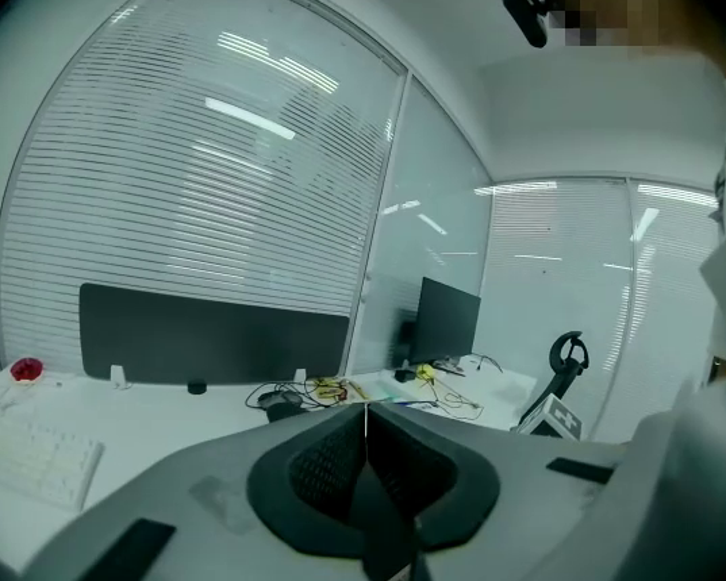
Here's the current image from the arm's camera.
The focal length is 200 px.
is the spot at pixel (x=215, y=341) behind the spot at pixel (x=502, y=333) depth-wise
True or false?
false
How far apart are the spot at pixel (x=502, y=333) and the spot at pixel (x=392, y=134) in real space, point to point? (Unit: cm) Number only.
151.7
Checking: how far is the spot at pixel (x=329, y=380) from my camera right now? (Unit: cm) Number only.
68.1
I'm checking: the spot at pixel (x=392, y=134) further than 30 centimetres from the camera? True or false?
true
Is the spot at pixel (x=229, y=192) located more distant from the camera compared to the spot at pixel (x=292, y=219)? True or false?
false
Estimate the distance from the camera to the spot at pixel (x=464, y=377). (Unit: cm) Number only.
100.2
